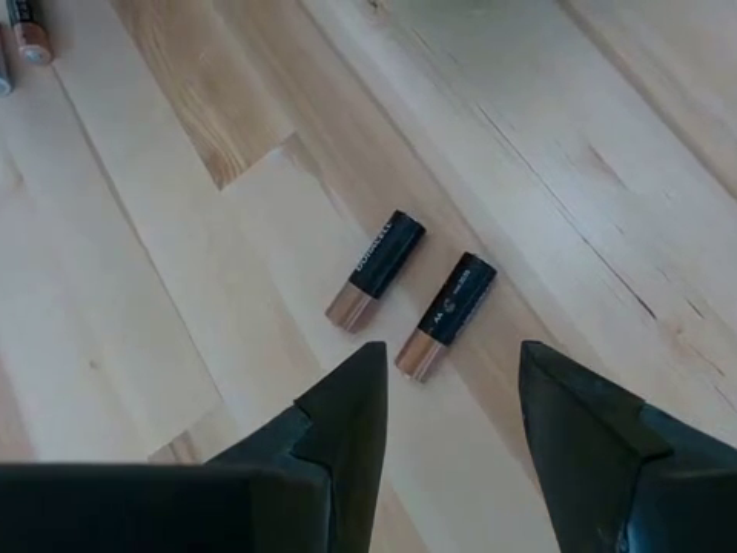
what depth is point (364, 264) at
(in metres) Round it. About 0.18 metres from the camera.
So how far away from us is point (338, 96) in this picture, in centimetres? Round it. Its depth is about 21 centimetres.
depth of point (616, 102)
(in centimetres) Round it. Maybe 17 centimetres.
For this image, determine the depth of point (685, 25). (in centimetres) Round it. Estimated at 17 centimetres.
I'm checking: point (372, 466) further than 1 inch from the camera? yep
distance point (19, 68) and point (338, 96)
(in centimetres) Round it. Roughly 19 centimetres in a straight line.
